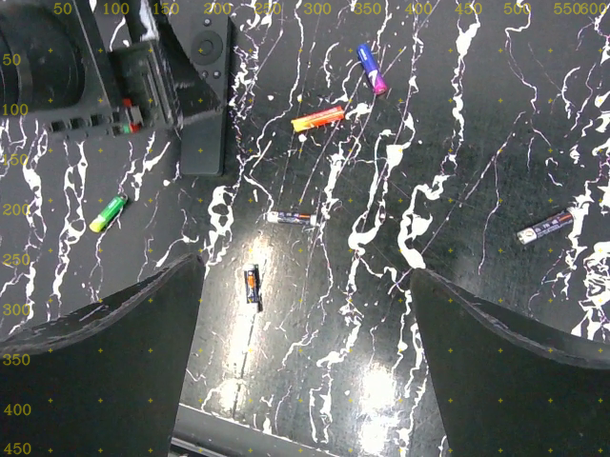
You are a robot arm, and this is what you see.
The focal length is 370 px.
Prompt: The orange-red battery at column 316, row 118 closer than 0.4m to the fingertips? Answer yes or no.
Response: yes

